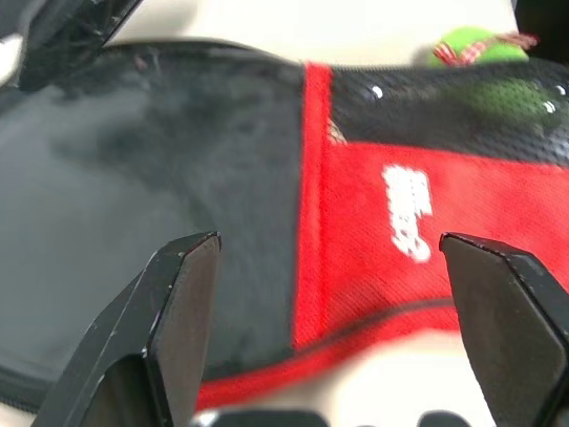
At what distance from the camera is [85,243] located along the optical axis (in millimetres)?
158

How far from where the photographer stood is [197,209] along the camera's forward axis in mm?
169

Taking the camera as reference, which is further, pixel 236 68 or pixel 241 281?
pixel 236 68

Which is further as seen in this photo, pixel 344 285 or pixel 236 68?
pixel 236 68

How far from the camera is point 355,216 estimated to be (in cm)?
16.1

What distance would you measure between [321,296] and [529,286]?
8.5 cm

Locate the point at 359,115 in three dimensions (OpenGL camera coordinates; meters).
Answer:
(0.034, 0.045, -0.188)

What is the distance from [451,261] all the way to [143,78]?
16.6 cm

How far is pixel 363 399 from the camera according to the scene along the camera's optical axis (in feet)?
0.428

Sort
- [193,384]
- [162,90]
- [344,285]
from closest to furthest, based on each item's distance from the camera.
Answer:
[193,384], [344,285], [162,90]

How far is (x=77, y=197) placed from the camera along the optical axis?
170mm

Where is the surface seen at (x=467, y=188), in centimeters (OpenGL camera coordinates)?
(7.7, 1.1, -17.0)

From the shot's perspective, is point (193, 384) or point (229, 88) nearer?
point (193, 384)

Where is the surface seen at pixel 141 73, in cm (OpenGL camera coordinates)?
(-6.9, 6.7, -20.0)

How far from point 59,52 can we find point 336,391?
0.166 m

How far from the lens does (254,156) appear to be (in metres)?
0.183

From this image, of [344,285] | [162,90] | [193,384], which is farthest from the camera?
[162,90]

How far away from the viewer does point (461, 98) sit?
18.9 centimetres

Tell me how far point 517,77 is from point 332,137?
0.095 meters

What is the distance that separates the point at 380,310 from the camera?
14.2 centimetres

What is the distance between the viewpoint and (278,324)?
143 mm

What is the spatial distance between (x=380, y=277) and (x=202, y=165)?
9.0 centimetres

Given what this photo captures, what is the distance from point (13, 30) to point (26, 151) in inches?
2.04
